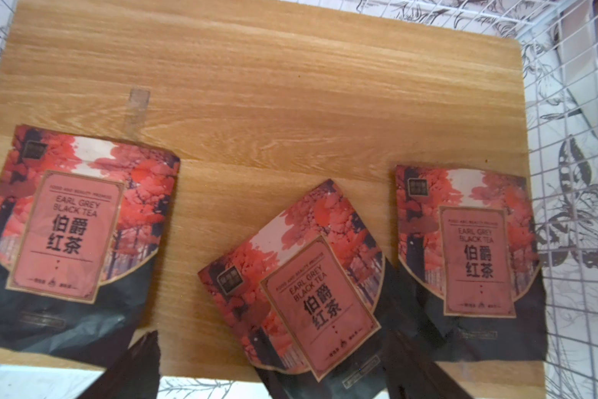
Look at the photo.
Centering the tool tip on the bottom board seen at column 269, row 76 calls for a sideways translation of 0.3 centimetres left.
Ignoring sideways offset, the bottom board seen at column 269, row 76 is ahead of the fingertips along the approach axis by 9.8 centimetres.
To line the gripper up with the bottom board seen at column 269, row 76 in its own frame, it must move 8.2 centimetres up.
